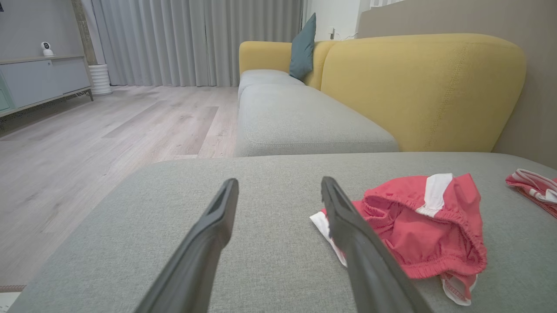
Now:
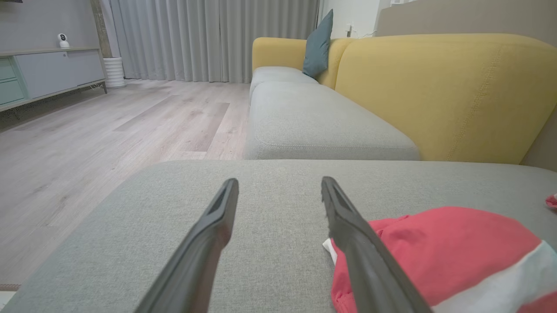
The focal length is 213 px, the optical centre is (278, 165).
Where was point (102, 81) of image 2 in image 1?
[88, 89]
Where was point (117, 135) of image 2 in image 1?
[107, 142]
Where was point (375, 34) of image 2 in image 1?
[356, 36]
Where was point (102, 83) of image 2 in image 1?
[88, 91]
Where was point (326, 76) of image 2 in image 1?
[311, 78]
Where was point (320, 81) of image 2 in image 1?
[306, 82]
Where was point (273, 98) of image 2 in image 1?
[260, 100]
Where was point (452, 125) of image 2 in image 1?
[427, 119]
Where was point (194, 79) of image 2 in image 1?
[181, 84]
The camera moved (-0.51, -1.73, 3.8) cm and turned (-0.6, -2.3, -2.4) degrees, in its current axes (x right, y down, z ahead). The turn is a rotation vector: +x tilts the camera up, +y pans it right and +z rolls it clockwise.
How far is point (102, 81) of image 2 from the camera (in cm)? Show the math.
In image 1: (88, 89)
Lens distortion: too large to triangulate
Estimated depth ~ 237.1 cm
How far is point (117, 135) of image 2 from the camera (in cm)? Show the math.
In image 1: (107, 142)
Lens distortion: small
With the camera's turn undone = (107, 142) rotated by (0.6, 2.3, 2.4) degrees = (122, 134)
Parallax in x = 122 - 117 = 5 px, too small to triangulate
Estimated depth ~ 142.4 cm
